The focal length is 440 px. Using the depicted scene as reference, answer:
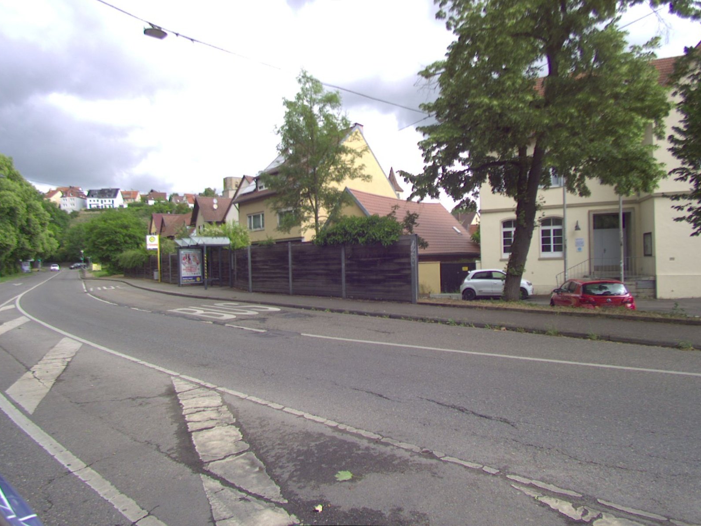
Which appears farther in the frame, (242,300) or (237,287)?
(237,287)

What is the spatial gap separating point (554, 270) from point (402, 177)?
42.1 feet

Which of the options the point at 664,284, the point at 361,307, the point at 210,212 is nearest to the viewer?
the point at 361,307

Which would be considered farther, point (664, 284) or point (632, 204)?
point (632, 204)

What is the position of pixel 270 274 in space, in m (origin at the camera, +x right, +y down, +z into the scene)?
(-3.41, 0.48, 18.49)

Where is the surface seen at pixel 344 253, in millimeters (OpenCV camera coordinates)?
(-239, -345, 15368)

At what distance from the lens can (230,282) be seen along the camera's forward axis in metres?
23.1

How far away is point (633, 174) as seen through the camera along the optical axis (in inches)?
544

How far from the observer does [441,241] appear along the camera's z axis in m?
32.7

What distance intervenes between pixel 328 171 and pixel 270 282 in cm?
552

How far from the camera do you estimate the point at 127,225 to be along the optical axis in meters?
48.4

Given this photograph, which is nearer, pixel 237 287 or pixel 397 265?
pixel 397 265

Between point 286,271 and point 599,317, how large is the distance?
449 inches

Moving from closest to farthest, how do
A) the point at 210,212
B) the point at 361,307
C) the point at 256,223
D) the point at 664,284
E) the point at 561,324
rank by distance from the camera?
the point at 561,324
the point at 361,307
the point at 664,284
the point at 256,223
the point at 210,212

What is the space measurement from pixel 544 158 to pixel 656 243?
10.7 meters

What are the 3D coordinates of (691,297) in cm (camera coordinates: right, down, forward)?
(1488, 146, 1954)

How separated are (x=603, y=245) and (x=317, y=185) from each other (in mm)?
16236

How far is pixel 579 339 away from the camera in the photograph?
8063 millimetres

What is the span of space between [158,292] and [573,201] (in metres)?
22.8

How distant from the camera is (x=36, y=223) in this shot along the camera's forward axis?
58.5 metres

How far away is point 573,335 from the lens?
327 inches

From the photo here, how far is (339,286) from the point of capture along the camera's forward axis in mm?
15557

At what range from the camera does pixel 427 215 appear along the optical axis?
3597 cm
